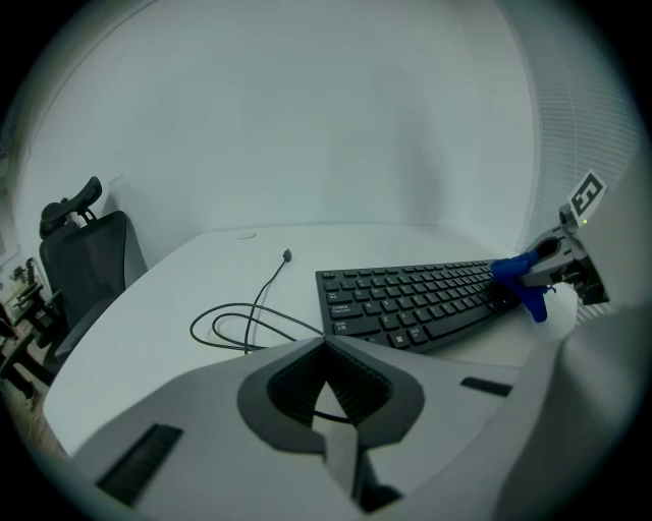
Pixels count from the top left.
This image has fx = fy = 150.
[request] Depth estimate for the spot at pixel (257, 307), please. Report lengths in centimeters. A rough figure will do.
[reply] ~17 cm
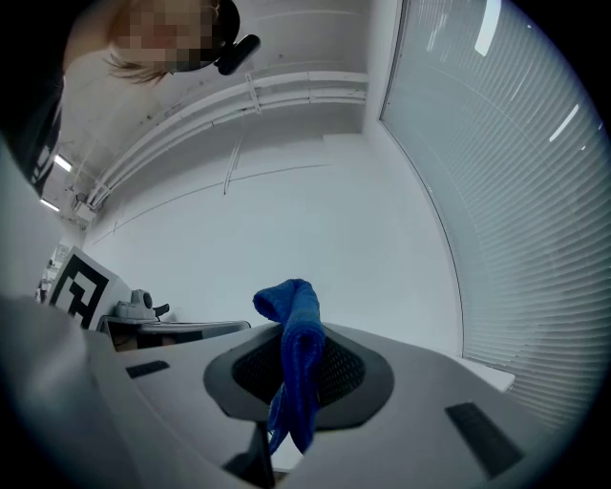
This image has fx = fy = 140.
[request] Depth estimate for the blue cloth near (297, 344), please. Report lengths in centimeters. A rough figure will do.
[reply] ~7 cm
